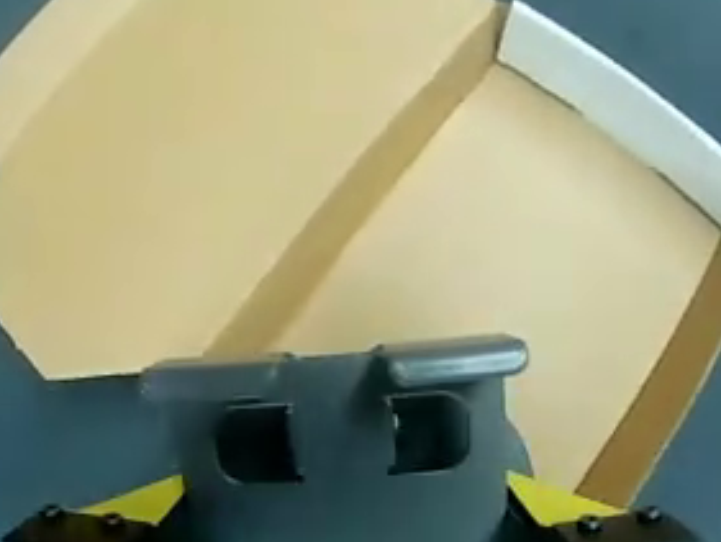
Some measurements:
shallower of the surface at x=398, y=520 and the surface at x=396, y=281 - the surface at x=398, y=520
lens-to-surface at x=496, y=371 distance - 92 mm
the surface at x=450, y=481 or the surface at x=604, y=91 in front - the surface at x=450, y=481
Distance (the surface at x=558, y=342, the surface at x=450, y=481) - 134 mm
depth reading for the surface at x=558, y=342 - 212 mm
